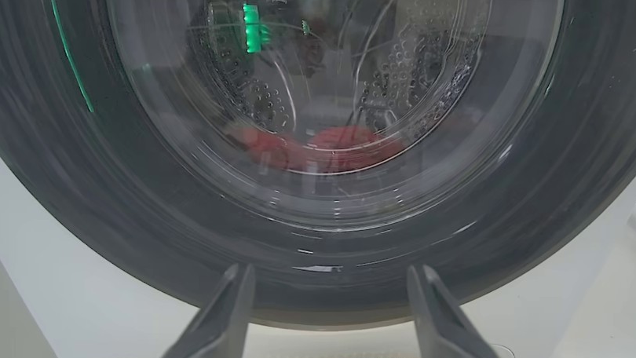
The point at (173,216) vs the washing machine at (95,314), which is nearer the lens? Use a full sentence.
Of the point at (173,216) and the washing machine at (95,314), nearest the camera position is the point at (173,216).
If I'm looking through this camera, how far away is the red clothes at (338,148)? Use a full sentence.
The depth of the red clothes at (338,148) is 35.1 centimeters.
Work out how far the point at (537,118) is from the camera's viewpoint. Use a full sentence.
The picture puts the point at (537,118) at a depth of 26.9 centimeters.
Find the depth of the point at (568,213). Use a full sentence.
The distance between the lens and the point at (568,213) is 27.3 centimeters.
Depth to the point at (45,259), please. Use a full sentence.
From where the picture was taken, the point at (45,259) is about 31.5 centimeters away.
